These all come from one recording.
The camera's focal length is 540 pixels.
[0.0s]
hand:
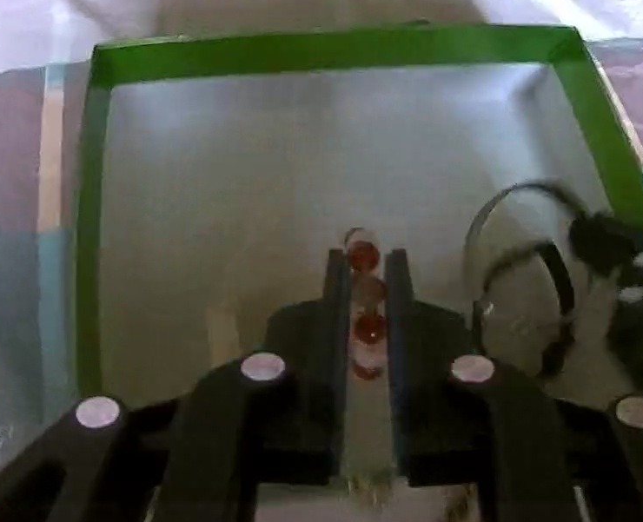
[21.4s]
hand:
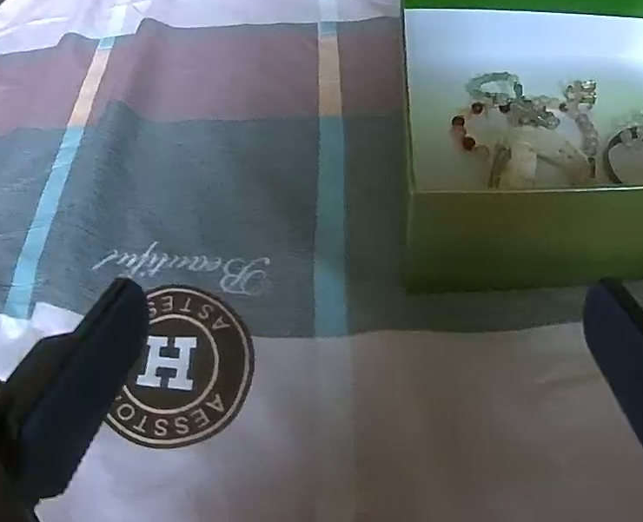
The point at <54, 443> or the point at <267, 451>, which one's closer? the point at <54, 443>
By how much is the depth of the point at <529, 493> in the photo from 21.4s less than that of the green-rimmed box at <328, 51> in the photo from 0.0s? 3.0 inches
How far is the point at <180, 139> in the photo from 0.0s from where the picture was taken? 11.7 inches
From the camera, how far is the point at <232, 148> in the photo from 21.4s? 12.5 inches
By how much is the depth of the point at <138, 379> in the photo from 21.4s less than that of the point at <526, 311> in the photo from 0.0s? 2.1 inches
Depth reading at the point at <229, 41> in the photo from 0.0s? 9.7 inches
